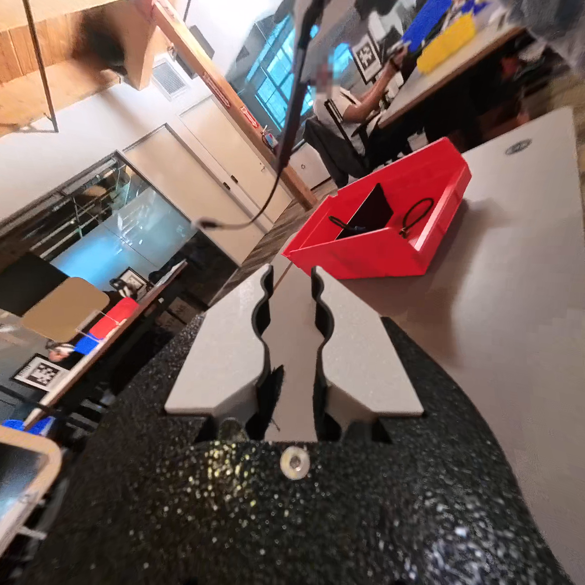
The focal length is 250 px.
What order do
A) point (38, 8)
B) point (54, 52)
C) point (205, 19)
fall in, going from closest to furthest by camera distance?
point (38, 8), point (54, 52), point (205, 19)

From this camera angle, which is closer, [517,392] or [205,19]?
[517,392]

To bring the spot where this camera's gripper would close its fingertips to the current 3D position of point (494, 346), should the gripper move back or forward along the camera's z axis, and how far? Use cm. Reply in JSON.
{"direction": "forward", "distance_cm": 8.6}

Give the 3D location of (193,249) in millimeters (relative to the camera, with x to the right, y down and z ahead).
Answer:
(-1645, -722, 4084)

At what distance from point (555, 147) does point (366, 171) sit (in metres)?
1.855

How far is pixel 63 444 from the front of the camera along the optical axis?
5.021ft

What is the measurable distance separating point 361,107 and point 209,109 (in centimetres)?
399.3

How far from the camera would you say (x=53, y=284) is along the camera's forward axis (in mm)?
1324

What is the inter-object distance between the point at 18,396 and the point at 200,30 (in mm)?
5412

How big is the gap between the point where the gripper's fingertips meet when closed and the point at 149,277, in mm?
2523

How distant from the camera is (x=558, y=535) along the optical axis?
5.79 inches

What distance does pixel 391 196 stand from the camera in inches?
19.88

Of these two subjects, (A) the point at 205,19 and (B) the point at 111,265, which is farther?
(A) the point at 205,19

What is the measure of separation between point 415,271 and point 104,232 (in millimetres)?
4166

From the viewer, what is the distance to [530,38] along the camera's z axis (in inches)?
57.31

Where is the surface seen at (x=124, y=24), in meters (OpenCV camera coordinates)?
(-2.062, -3.288, 3.011)

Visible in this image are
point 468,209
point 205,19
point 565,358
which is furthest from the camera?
point 205,19

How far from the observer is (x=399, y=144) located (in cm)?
187.9

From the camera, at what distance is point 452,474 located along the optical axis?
5.2cm

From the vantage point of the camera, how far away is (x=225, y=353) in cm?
7.8

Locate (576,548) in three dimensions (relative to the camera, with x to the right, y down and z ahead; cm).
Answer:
(16.3, 14.7, 14.1)

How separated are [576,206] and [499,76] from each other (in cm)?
200.3

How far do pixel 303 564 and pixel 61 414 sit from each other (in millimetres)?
1824

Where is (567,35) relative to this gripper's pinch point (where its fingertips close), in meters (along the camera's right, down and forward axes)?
(0.235, -0.204, 0.058)

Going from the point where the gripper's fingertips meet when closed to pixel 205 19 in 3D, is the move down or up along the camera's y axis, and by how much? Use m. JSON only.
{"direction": "up", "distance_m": 4.213}

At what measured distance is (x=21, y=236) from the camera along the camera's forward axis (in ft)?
9.519

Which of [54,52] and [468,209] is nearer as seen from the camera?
[468,209]
